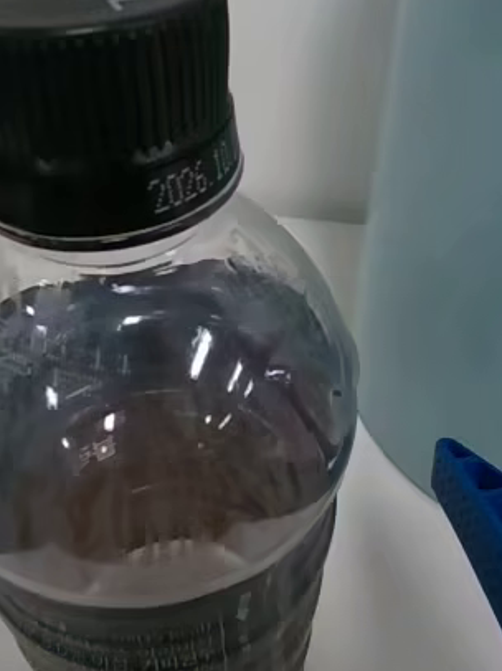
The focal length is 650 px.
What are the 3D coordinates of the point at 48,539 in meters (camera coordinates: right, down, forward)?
(-0.027, 0.027, 0.086)

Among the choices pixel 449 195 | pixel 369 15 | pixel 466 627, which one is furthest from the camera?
pixel 369 15

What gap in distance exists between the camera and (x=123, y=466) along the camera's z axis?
0.275ft

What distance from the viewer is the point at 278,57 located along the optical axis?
0.286 meters

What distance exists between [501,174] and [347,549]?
13.0cm

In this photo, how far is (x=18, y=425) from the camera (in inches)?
3.34

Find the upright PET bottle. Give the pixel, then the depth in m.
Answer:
(132,443), 0.084 m

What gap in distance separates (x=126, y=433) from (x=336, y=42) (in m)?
0.245

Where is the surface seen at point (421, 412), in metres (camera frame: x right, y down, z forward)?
(0.052, 0.023, 0.209)

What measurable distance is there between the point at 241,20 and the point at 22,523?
25.3 cm

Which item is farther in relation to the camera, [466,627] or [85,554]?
[466,627]

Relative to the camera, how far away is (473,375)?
183 millimetres

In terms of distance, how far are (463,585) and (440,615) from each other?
0.043ft

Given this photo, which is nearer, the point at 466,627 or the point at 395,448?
the point at 466,627

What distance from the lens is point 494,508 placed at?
0.123m

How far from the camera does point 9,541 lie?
0.087 m

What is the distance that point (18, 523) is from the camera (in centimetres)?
8.6

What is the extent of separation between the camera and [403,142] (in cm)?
16.8
